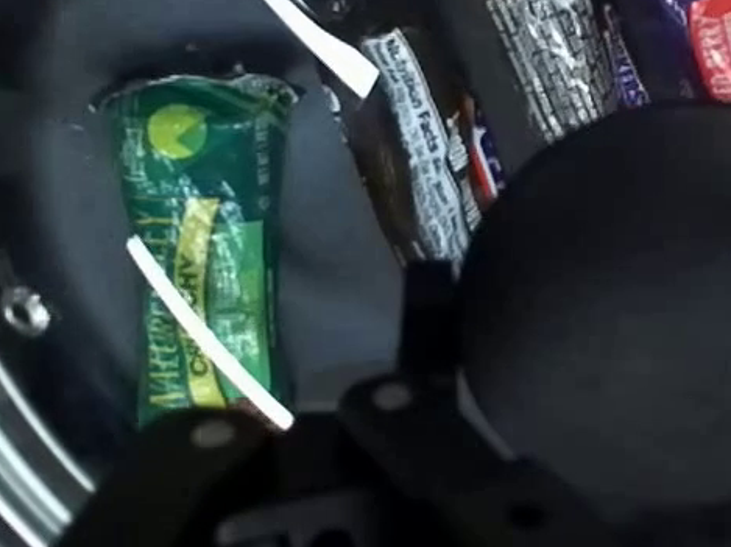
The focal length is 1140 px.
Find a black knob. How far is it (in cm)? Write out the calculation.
Location: (681, 303)
Opposite edges: (684, 105), (684, 508)
Apparent size = 508 - 105 = 403 px
Real size ≈ 5.2 cm
Depth = focal length * real size / apparent size = 1140 * 5.2 / 403 = 14.7 cm
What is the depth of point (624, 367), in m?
0.15
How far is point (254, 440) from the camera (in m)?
0.11
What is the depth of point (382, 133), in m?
0.29
